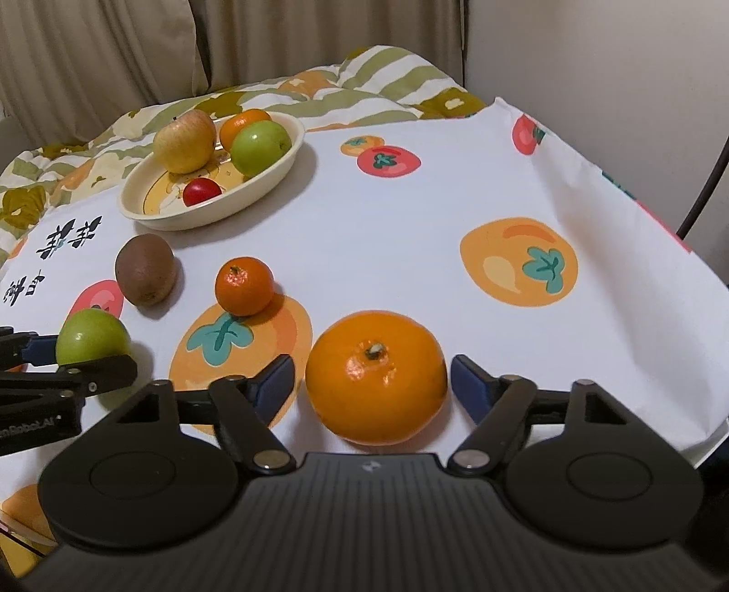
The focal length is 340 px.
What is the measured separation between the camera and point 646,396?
0.138 meters

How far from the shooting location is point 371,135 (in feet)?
1.153

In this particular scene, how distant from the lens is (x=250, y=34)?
3.273 feet

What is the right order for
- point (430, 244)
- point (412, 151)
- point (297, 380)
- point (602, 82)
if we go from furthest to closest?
point (602, 82), point (412, 151), point (430, 244), point (297, 380)

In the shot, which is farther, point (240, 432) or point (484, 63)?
point (484, 63)

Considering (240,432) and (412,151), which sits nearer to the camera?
(240,432)

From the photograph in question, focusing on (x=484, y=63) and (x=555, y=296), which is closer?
(x=555, y=296)

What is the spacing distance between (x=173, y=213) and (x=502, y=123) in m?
0.347

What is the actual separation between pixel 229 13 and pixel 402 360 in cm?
140.8

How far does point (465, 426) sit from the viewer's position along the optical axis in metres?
0.149

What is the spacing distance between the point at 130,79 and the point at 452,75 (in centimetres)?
136.6

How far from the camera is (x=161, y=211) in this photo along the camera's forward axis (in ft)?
0.912

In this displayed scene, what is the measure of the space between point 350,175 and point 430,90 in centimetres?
74.0

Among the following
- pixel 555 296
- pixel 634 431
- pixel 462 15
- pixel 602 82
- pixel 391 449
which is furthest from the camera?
pixel 462 15

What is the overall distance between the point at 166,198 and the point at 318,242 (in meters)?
0.188

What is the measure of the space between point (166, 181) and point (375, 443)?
1.140 ft

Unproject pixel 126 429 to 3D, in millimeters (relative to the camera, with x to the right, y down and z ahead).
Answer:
(-54, 33, 55)

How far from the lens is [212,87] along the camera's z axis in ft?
3.477

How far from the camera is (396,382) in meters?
0.109

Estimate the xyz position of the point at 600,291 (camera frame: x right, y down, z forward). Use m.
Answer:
(0.154, 0.008, 0.189)

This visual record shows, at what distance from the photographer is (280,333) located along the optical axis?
0.632ft

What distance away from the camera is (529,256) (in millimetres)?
220

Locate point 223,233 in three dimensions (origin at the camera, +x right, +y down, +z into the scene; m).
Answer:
(-0.118, -0.038, 0.256)
